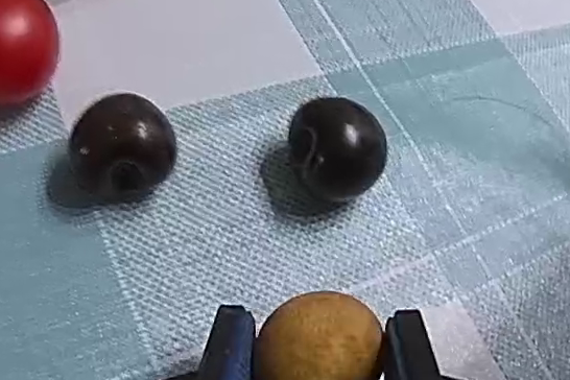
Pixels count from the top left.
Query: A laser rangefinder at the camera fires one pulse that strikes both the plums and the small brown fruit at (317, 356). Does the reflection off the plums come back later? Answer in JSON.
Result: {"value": "yes"}
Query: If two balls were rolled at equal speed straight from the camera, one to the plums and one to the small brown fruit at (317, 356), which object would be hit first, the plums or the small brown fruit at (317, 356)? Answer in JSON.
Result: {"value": "the small brown fruit"}
